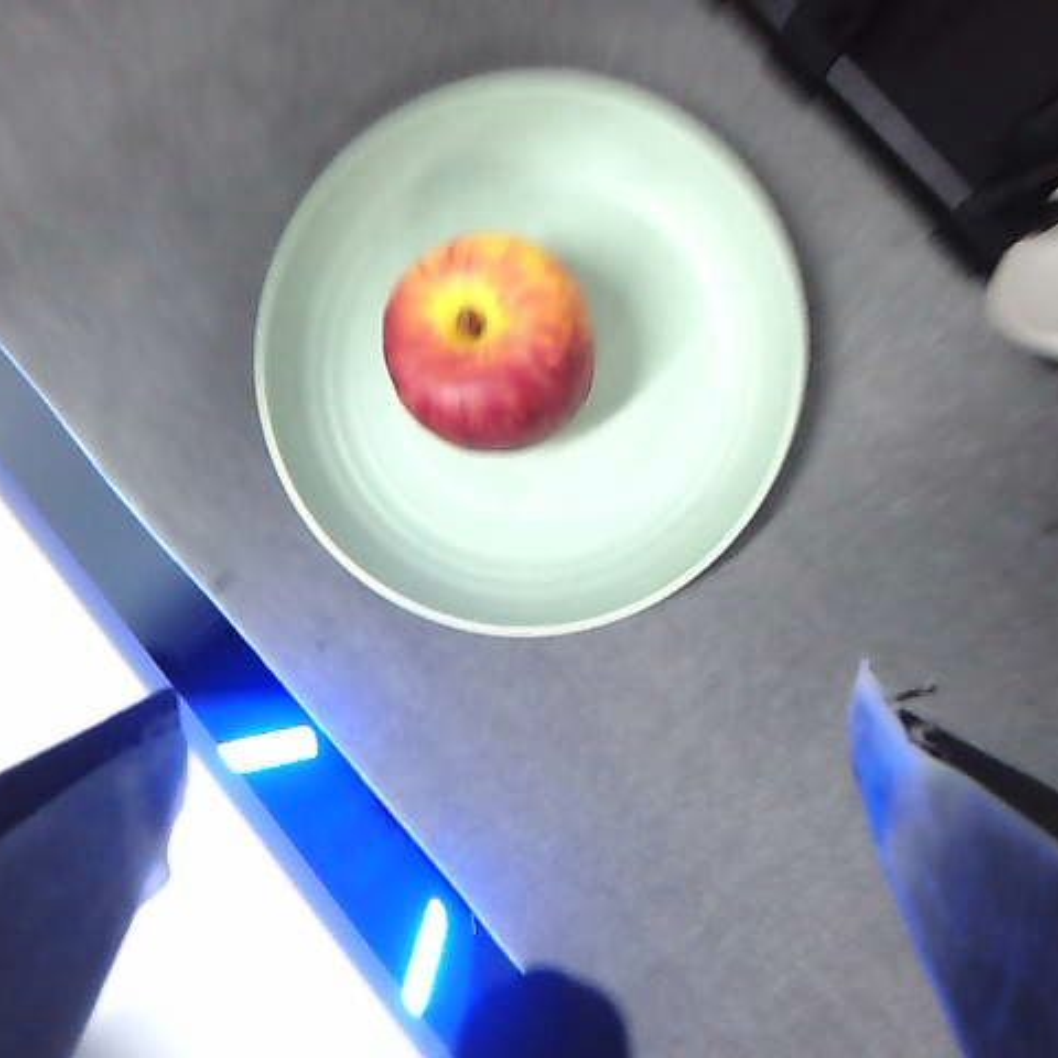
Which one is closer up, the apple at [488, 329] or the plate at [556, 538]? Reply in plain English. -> Out of the apple at [488, 329] and the plate at [556, 538], closest to the camera is the apple.
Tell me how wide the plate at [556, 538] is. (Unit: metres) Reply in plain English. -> Measured across, the plate at [556, 538] comes to 0.200m.
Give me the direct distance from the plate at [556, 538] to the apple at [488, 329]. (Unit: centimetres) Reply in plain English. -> distance from the plate at [556, 538] to the apple at [488, 329] is roughly 9.4cm
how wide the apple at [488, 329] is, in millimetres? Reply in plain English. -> The apple at [488, 329] measures 68mm across.
